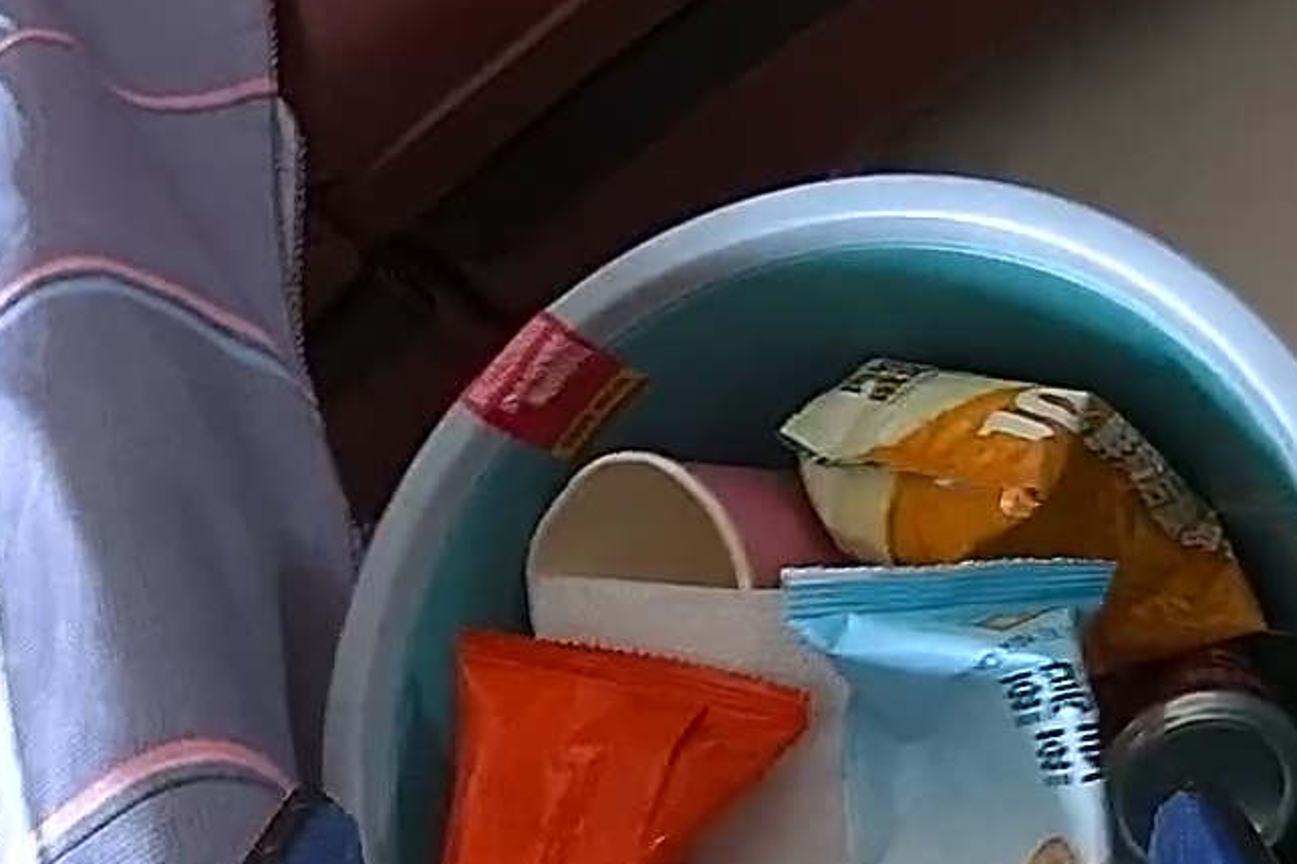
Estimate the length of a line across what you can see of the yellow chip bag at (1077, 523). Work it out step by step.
True size ≈ 12.1 cm
Opposite edges: (815, 401), (1263, 611)
Size in pixels = √((1263 − 815)² + (611 − 401)²) = 495 px
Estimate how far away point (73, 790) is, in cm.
22.3
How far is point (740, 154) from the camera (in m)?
0.62
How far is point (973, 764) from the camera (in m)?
0.23
